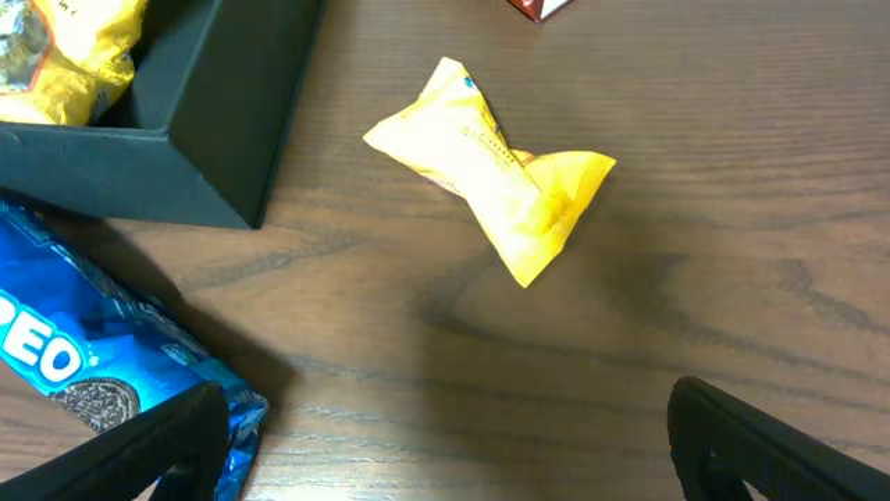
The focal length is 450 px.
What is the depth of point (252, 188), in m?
0.222
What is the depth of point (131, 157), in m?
0.171
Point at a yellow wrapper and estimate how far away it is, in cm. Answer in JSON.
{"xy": [526, 192], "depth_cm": 18.6}
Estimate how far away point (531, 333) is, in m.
0.203
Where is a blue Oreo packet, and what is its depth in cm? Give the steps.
Pixel: (98, 348)
Endpoints: (71, 411), (152, 303)
Apparent span = sqrt((152 - 71)^2 + (411 - 303)^2) = 135 px
Actual span: about 5.1 cm
Distance from the camera = focal length * actual span / apparent span = 450 * 5.1 / 135 = 17.0 cm
